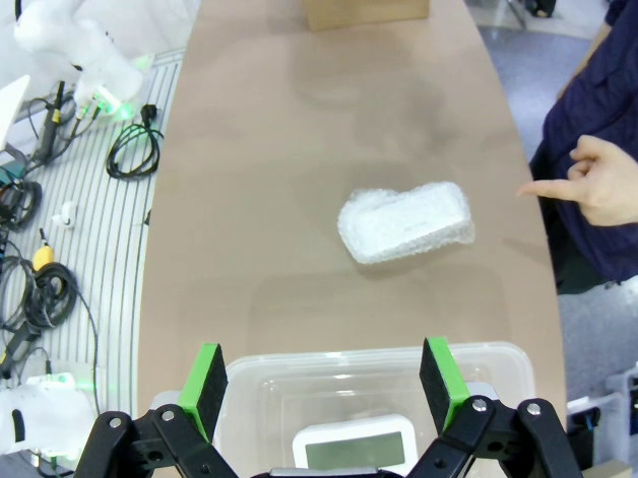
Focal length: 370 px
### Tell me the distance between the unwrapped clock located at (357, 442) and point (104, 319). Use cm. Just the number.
56.1

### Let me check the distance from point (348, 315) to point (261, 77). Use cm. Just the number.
44.1

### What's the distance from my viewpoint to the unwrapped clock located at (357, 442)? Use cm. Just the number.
36.5

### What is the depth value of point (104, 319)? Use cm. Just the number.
65.2

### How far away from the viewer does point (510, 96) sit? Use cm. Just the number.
159.7

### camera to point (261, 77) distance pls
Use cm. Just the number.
61.9

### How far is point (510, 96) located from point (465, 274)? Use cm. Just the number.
157.0

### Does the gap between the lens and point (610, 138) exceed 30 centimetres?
yep

